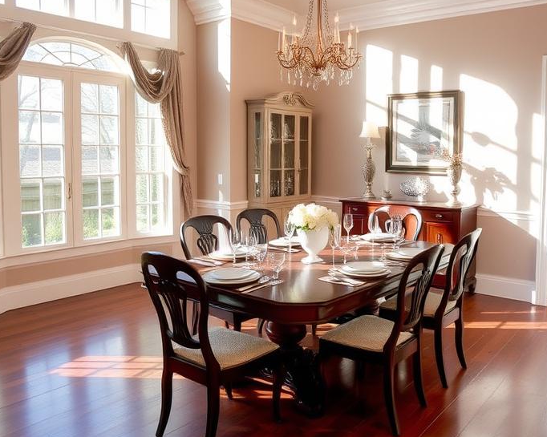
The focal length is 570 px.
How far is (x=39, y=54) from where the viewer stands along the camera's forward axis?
535cm

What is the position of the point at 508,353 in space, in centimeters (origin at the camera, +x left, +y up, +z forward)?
(-173, -99, 407)

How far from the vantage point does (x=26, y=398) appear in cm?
351

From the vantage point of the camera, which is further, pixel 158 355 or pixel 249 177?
pixel 249 177

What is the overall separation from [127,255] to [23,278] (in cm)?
110

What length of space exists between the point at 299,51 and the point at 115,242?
326 cm

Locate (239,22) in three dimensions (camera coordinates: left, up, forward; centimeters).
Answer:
(37, 213, 615)

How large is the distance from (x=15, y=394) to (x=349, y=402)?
2.02m

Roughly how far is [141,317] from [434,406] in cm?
275

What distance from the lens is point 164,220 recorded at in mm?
6525

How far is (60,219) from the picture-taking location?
5686 millimetres

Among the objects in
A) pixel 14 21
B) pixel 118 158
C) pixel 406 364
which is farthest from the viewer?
pixel 118 158

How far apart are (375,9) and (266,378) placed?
434cm

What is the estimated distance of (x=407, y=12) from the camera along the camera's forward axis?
5.94 meters

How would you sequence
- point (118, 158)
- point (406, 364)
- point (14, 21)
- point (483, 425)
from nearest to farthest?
point (483, 425) < point (406, 364) < point (14, 21) < point (118, 158)

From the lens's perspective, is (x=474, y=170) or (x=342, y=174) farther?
(x=342, y=174)

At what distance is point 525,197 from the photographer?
212 inches

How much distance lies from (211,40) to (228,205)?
6.05 ft

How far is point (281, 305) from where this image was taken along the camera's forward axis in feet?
8.93

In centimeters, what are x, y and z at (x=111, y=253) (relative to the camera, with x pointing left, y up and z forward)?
(169, -37, 611)

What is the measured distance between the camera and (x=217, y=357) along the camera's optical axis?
2867mm

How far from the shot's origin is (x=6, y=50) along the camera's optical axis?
16.0 feet

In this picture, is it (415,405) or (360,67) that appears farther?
(360,67)
